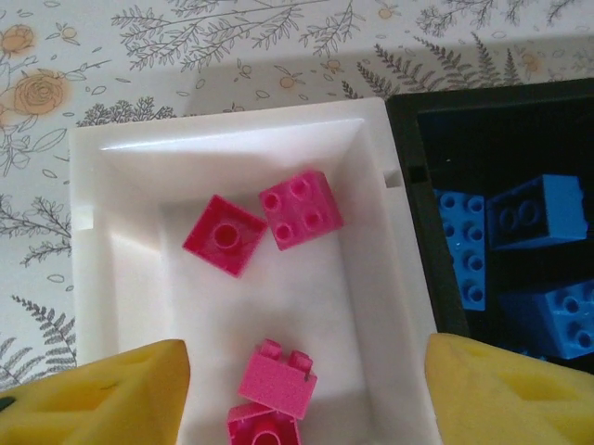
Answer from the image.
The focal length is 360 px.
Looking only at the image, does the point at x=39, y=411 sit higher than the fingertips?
no

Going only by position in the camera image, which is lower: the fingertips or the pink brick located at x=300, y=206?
the fingertips

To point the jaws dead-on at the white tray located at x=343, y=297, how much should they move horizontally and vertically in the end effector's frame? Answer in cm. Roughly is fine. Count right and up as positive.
2, -5

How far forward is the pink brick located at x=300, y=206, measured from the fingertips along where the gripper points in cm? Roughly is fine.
9

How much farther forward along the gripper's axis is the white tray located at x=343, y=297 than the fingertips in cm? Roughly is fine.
10

